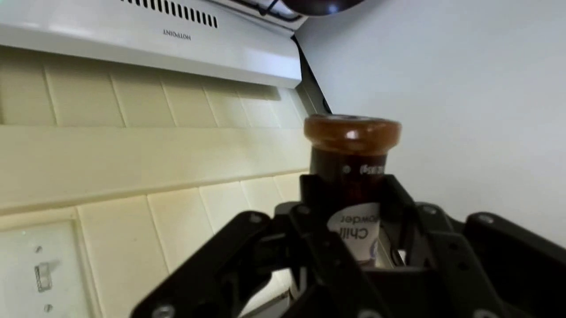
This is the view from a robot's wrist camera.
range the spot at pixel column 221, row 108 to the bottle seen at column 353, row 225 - 506 millimetres
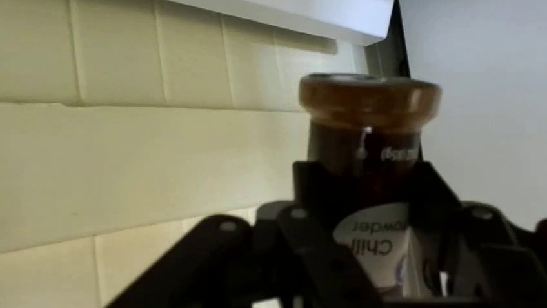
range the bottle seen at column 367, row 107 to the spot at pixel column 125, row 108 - 285 millimetres
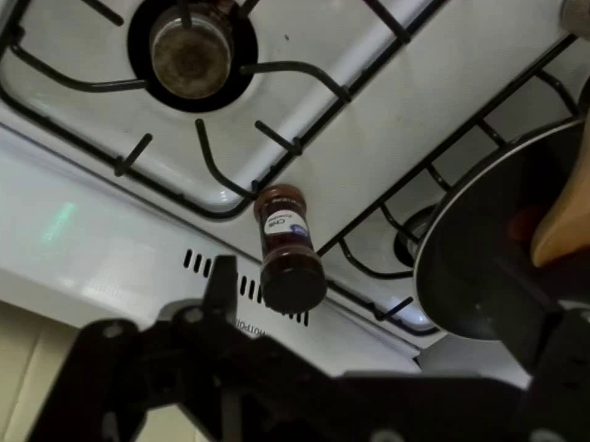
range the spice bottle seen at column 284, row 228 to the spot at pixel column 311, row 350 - 168 millimetres
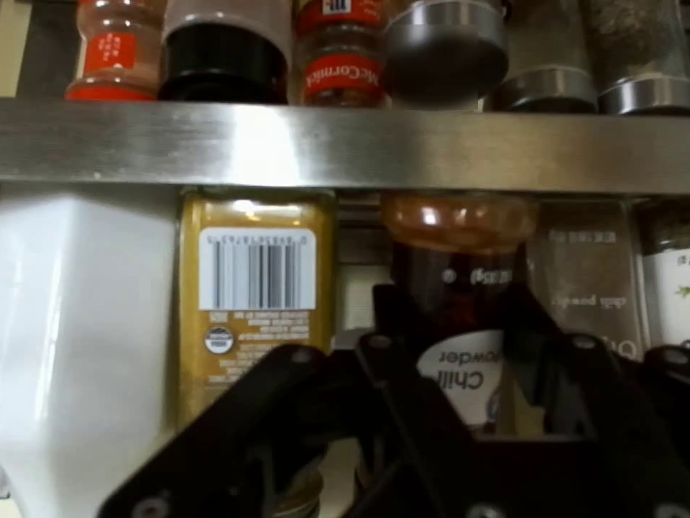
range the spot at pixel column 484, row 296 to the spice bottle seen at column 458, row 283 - 8 millimetres
